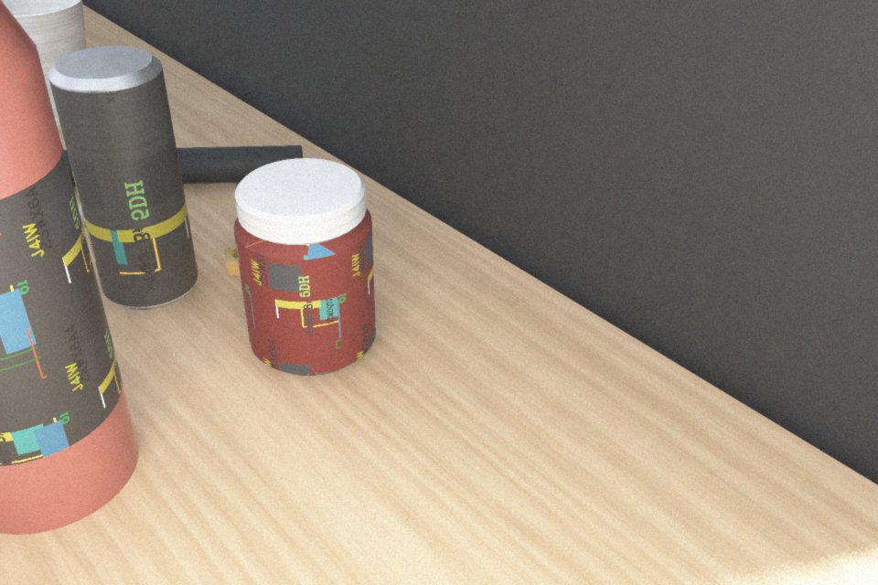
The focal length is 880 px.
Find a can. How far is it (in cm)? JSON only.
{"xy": [126, 173], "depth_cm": 43.4}
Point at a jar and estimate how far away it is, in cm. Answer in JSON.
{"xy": [305, 265], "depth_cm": 39.7}
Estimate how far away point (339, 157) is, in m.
0.665
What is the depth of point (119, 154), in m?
0.428
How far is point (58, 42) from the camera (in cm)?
63.9
